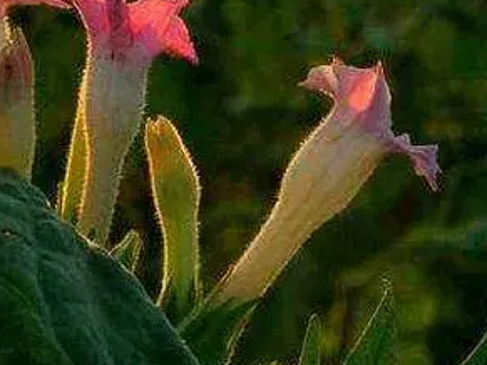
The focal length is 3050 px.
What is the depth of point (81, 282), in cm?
48.2
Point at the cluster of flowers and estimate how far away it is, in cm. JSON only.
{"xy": [102, 119], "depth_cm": 59.7}
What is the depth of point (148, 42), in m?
0.593
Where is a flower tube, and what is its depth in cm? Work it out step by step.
Pixel: (112, 91)
Edge pixels: (82, 231), (136, 0)
Apparent size = sqrt((136 - 82)^2 + (231 - 0)^2) = 237 px
Physical size: about 4.6 cm
Depth = focal length * physical size / apparent size = 3050 * 4.6 / 237 = 59.2 cm
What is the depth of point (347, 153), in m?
0.608
